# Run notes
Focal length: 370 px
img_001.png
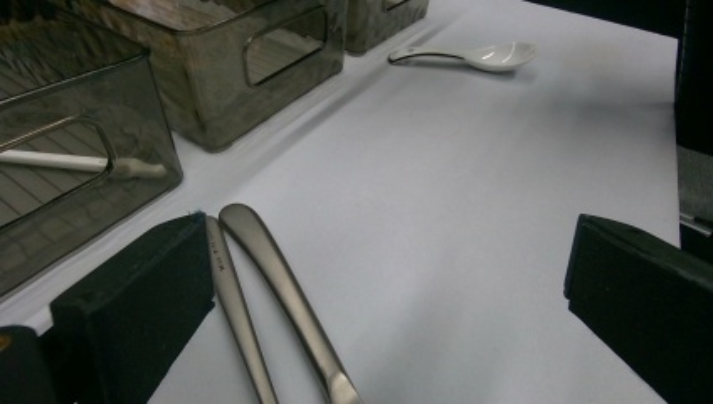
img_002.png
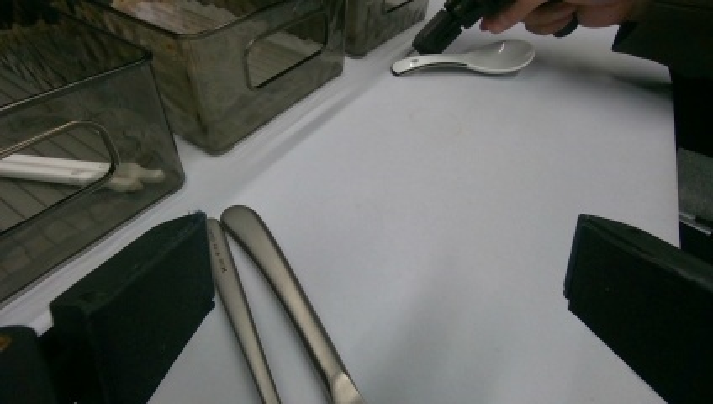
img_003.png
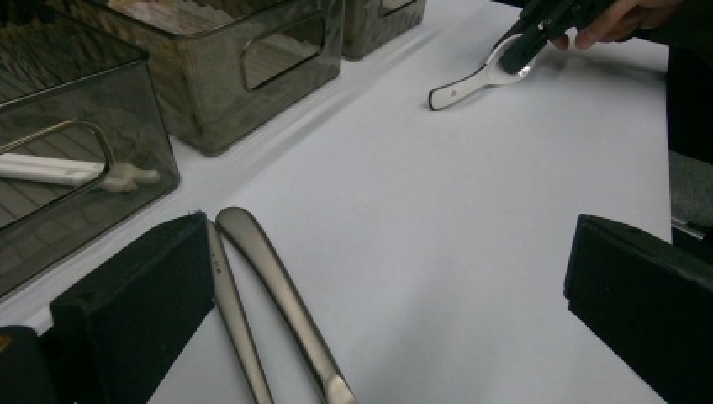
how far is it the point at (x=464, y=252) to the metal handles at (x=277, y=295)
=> approx. 103 millimetres
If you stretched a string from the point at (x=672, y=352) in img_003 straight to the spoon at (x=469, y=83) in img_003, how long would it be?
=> approx. 281 millimetres
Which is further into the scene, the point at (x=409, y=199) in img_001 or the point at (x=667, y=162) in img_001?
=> the point at (x=667, y=162) in img_001
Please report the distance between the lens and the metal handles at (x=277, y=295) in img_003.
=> approx. 169 millimetres
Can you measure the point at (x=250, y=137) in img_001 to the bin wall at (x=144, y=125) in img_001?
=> approx. 78 millimetres
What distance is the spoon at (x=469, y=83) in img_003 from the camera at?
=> approx. 309 millimetres
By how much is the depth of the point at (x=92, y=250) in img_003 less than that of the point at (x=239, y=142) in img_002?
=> 65 millimetres
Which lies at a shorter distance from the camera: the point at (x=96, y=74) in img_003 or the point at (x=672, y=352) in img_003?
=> the point at (x=672, y=352) in img_003
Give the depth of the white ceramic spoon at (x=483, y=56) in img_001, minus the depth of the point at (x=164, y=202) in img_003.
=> 134 millimetres
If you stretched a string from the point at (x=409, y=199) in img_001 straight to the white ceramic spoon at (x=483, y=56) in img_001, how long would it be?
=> approx. 197 millimetres
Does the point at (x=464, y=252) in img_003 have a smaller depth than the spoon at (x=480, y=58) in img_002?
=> yep
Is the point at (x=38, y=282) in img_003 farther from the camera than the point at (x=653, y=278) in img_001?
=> yep
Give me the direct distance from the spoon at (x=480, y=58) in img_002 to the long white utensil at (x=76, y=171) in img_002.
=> approx. 329 millimetres
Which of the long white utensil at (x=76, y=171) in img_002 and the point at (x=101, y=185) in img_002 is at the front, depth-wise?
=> the point at (x=101, y=185) in img_002
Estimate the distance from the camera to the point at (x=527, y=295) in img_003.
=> approx. 186 millimetres
